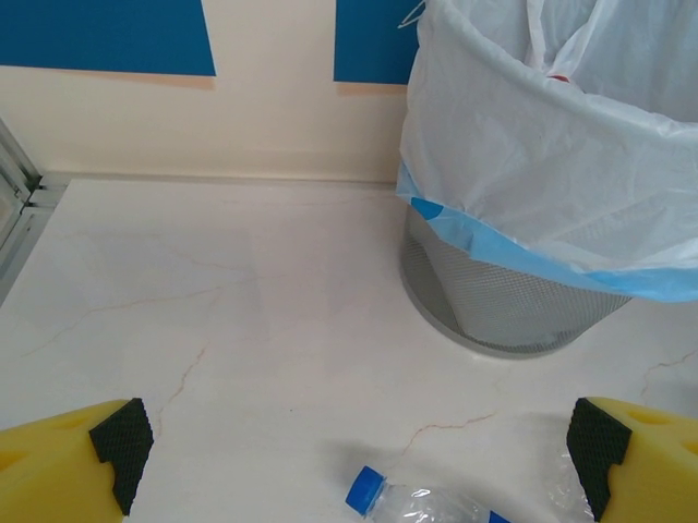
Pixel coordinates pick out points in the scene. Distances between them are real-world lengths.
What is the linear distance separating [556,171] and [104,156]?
0.518 meters

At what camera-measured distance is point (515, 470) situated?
1.164 ft

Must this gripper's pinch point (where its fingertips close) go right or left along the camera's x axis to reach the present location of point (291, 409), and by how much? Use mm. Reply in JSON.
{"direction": "left", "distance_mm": 52}

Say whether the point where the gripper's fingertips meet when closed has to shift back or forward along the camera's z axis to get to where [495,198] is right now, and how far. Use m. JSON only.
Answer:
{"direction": "forward", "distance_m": 0.165}

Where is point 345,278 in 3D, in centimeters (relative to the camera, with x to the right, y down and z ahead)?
(-0.5, 1.9, 45.9)

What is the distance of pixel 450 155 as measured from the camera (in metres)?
0.267

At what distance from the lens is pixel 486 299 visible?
34.8cm

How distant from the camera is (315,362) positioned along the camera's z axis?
40.1 centimetres

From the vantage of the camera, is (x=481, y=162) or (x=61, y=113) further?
(x=61, y=113)

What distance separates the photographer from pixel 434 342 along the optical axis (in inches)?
16.55

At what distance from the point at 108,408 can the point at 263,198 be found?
0.450 metres

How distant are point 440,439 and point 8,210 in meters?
0.549

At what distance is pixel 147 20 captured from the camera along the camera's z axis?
399 mm

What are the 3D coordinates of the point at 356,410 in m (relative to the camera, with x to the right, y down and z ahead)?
(0.006, 0.131, 0.377)

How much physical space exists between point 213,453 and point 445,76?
32.8 cm

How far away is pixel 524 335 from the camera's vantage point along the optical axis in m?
0.378

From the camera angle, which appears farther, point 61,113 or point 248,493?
point 61,113

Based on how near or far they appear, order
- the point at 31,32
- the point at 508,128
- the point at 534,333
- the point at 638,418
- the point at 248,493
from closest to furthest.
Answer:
the point at 638,418
the point at 508,128
the point at 248,493
the point at 534,333
the point at 31,32

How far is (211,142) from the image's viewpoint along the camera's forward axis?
512 mm

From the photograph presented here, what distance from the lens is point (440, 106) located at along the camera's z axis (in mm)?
258

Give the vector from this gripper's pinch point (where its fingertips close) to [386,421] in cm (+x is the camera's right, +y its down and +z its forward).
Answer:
(3.1, 10.5, 27.9)

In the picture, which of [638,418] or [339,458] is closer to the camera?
[638,418]

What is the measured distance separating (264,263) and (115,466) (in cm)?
38.7

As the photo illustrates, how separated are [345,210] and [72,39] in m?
0.323

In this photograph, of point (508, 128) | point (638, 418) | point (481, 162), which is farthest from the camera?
point (481, 162)

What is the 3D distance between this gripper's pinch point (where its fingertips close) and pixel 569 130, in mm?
175

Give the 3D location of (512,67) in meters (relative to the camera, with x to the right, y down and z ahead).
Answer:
(0.077, -0.092, 0.201)
